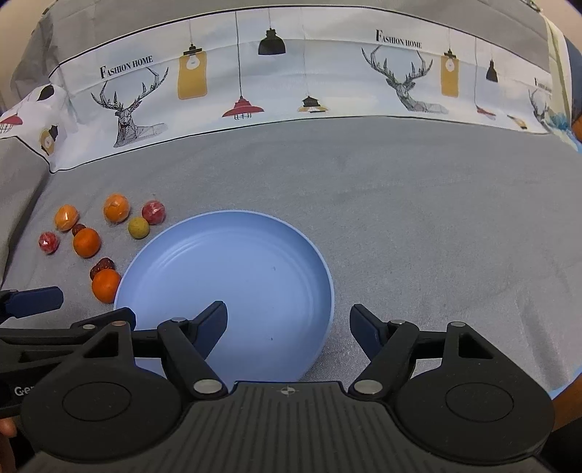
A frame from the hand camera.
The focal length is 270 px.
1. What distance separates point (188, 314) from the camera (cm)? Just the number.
22.9
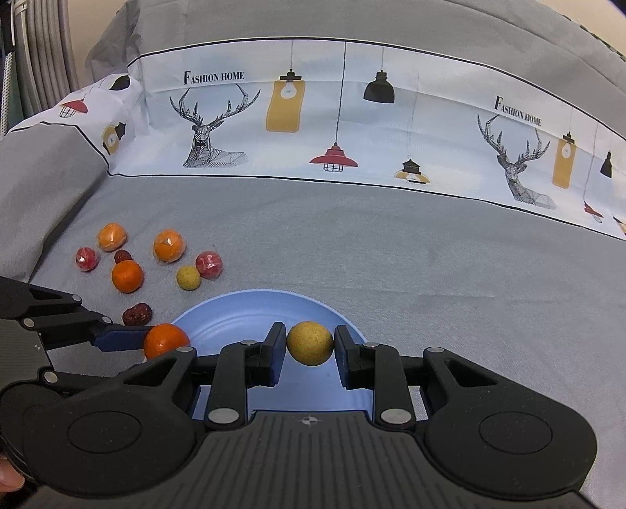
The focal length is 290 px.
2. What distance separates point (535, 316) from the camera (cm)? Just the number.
26.8
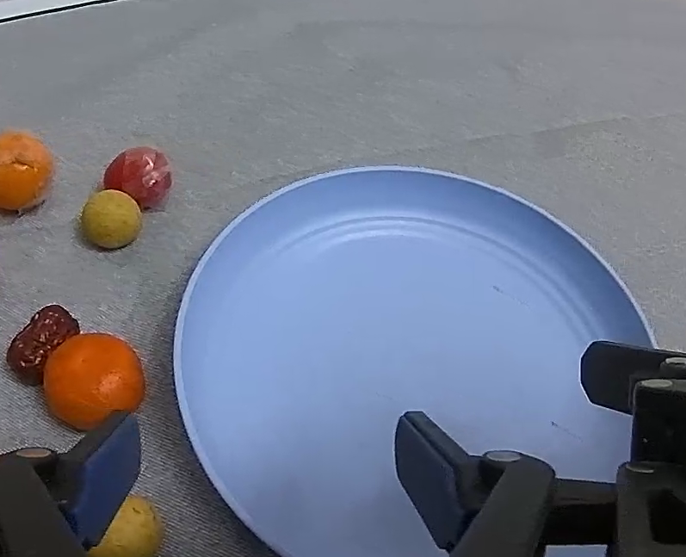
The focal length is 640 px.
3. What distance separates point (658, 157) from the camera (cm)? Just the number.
38.7
